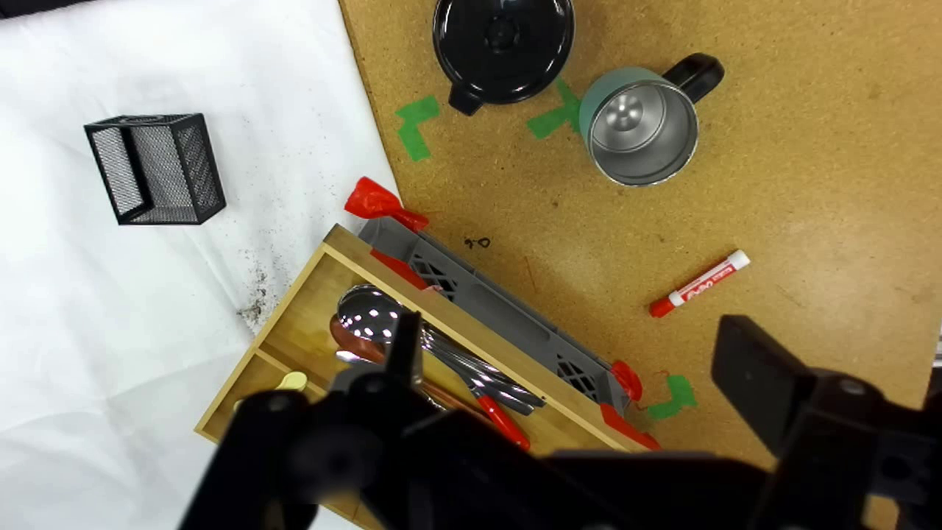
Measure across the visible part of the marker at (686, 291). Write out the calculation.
Real size ~ 12.2 cm
Edge pixels: (650, 313), (746, 255)
Apparent size = sqrt((746 - 650)**2 + (313 - 255)**2) = 112 px
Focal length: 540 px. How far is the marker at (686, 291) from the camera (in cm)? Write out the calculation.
Depth = focal length * real size / apparent size = 540 * 12.2 / 112 = 58.8 cm
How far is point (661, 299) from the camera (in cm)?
63.6
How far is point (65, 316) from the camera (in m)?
0.741
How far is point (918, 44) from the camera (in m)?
0.505
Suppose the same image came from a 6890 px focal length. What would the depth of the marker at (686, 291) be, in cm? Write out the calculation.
Depth = focal length * real size / apparent size = 6890 * 12.2 / 112 = 750.5 cm
